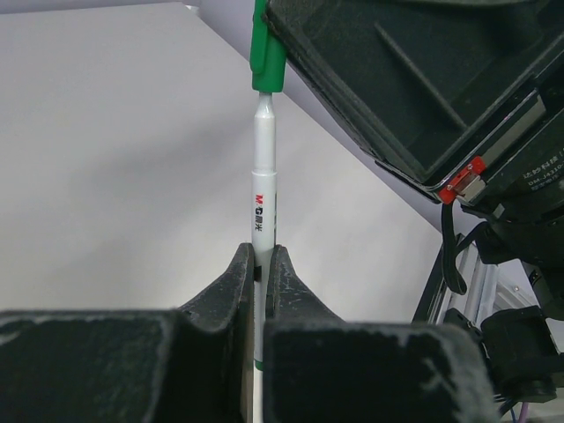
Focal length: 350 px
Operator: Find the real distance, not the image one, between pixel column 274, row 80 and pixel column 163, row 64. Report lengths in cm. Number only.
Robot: 52.0
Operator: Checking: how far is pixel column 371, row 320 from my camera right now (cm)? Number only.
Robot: 45.7
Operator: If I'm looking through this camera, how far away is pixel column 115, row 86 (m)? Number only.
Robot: 0.483
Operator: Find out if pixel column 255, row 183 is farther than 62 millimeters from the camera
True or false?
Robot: true
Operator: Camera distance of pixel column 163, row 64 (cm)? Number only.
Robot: 55.6
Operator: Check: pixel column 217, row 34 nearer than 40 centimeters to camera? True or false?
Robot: false
